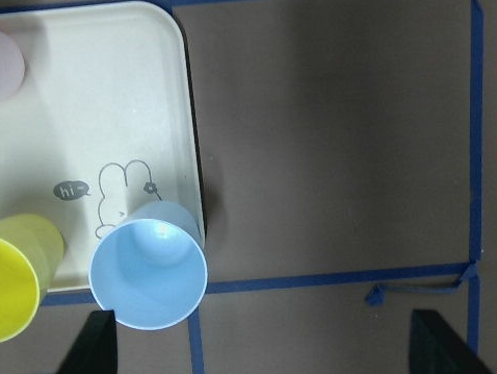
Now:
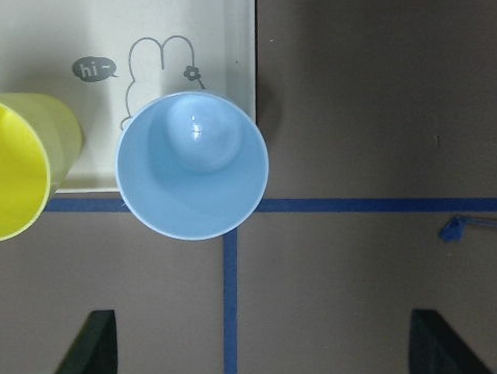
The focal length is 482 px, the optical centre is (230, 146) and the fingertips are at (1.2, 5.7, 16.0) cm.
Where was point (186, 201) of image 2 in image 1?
[151, 295]
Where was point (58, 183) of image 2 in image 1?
[47, 286]
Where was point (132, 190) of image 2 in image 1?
[106, 293]
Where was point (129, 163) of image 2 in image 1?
[102, 270]
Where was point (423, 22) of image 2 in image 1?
[330, 135]
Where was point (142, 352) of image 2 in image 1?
out of view
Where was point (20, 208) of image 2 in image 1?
[17, 312]
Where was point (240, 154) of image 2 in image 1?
[193, 250]
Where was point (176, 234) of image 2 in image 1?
[143, 326]
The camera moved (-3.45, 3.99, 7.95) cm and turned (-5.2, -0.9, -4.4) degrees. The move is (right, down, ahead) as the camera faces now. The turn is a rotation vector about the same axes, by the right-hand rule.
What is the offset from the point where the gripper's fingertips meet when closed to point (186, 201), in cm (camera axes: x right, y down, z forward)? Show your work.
Same point in image 1: (151, 295)
Lens distortion: small
Without the rotation = (151, 295) rotated by (5.2, 0.9, 4.4) degrees = (151, 242)
Disparity in y = 242 - 201 = 41 px
Pixels from centre = 242 - 146 = 96 px
Depth = (focal length * move down - pixels from centre * move ahead) / disparity = (482 * 3.99 - 96 * 7.95) / 41 = (1923.18 - 763.2) / 41 = 1159.98 / 41 = 28.3 cm
Right of the camera = (x - centre x) * depth / focal length = (186 - 230) * 28.3 / 482 = -2.6 cm
Down from the camera = (y - centre y) * depth / focal length = (201 - 146) * 28.3 / 482 = 3.2 cm
Offset = (right, down, depth) - fingertips = (-2.6, 3.2, 28.3) - (1.2, 5.7, 16.0) = (-3.8, -2.5, 12.3) cm
Would the fingertips close on that exact spot? no
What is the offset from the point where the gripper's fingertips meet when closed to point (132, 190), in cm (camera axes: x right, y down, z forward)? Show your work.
Same point in image 1: (106, 293)
Lens distortion: small
Without the rotation = (106, 293) rotated by (5.2, 0.9, 4.4) degrees = (108, 237)
Disparity in y = 237 - 190 = 47 px
Pixels from centre = 237 - 146 = 91 px
Depth = (focal length * move down - pixels from centre * move ahead) / disparity = (482 * 3.99 - 91 * 7.95) / 47 = (1923.18 - 723.45) / 47 = 1199.73 / 47 = 25.5 cm
Right of the camera = (x - centre x) * depth / focal length = (132 - 230) * 25.5 / 482 = -5.2 cm
Down from the camera = (y - centre y) * depth / focal length = (190 - 146) * 25.5 / 482 = 2.3 cm
Offset = (right, down, depth) - fingertips = (-5.2, 2.3, 25.5) - (1.2, 5.7, 16.0) = (-6.4, -3.4, 9.5) cm
Would the fingertips close on that exact spot? no
